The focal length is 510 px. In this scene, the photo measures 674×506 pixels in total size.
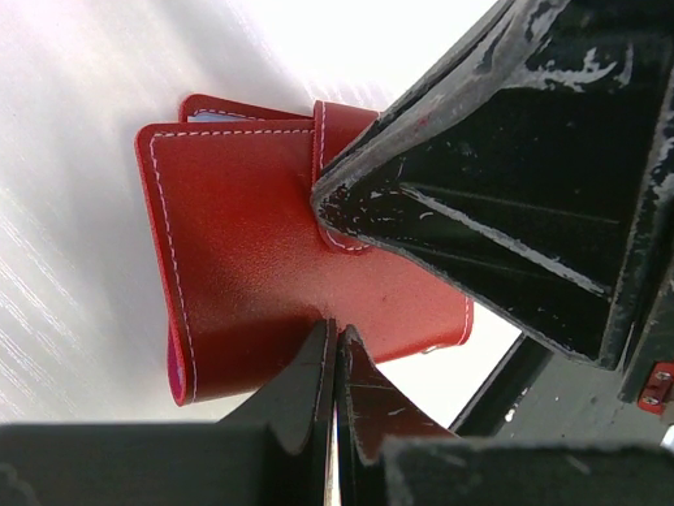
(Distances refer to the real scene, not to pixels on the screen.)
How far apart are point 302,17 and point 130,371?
0.11 m

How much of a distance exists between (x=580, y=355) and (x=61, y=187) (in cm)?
12.2

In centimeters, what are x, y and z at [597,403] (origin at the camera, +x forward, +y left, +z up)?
(25.2, -13.1, -7.6)

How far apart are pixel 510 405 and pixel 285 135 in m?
0.16

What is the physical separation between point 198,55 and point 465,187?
0.266 ft

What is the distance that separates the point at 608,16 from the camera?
0.212ft

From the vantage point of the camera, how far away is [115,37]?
4.92 inches

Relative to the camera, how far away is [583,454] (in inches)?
1.27

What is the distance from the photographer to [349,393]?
91mm

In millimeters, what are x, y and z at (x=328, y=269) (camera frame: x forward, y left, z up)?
(148, 3, -5)

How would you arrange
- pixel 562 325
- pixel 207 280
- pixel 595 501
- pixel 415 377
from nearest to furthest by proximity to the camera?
pixel 595 501 < pixel 562 325 < pixel 207 280 < pixel 415 377

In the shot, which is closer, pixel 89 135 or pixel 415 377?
pixel 89 135

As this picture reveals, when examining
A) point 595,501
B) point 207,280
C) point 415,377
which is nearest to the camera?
point 595,501

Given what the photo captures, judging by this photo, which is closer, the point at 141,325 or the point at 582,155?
the point at 582,155

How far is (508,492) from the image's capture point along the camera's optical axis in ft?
0.10

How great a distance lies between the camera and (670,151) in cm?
6.4

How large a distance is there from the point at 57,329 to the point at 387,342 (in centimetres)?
9.4

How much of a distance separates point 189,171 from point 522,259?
0.08 metres

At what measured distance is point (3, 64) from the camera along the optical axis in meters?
0.11

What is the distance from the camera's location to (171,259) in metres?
0.12

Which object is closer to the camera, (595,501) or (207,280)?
(595,501)

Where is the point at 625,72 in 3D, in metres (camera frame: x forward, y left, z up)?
(0.068, -0.038, 0.024)

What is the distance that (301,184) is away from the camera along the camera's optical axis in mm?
141
